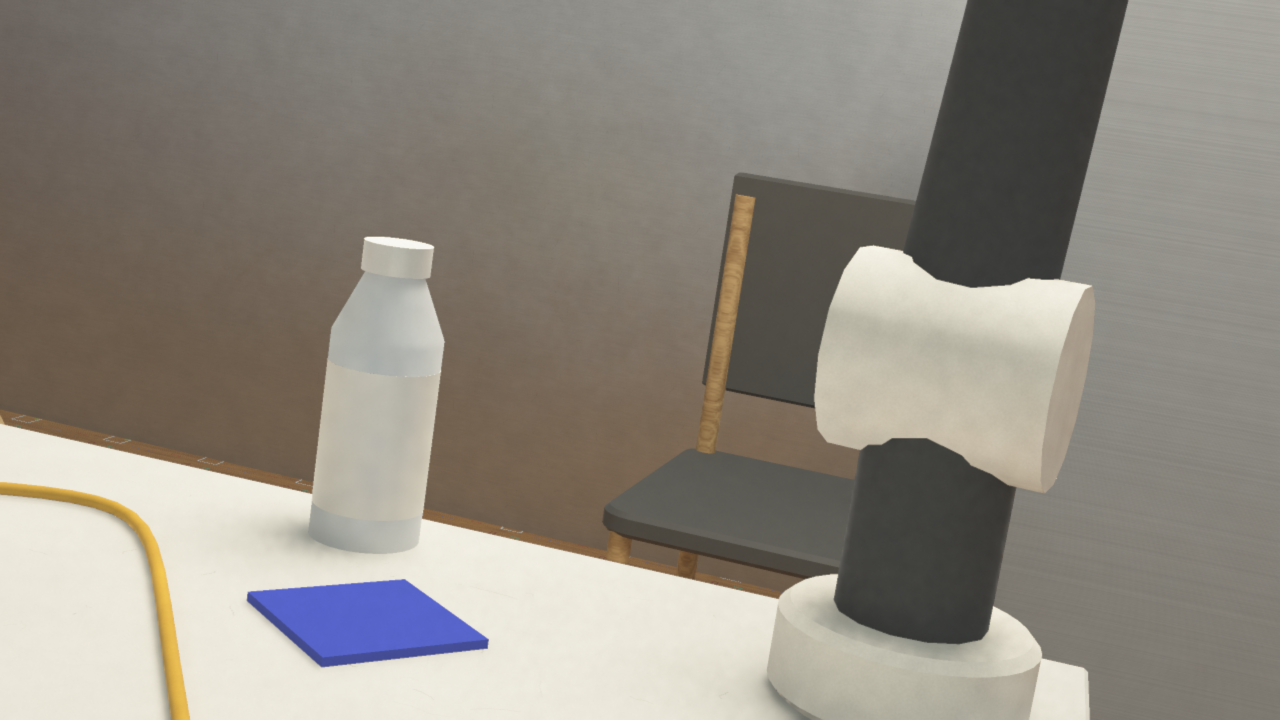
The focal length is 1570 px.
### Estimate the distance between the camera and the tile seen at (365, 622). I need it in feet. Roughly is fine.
2 feet

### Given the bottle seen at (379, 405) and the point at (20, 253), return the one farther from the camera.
The point at (20, 253)

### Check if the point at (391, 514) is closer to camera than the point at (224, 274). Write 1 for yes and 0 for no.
1

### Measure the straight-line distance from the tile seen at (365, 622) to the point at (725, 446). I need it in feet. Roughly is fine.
8 feet

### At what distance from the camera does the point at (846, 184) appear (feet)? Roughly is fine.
10 feet

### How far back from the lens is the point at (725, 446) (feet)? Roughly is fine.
10 feet

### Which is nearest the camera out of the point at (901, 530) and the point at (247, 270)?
The point at (901, 530)

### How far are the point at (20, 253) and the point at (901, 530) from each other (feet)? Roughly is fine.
11 feet

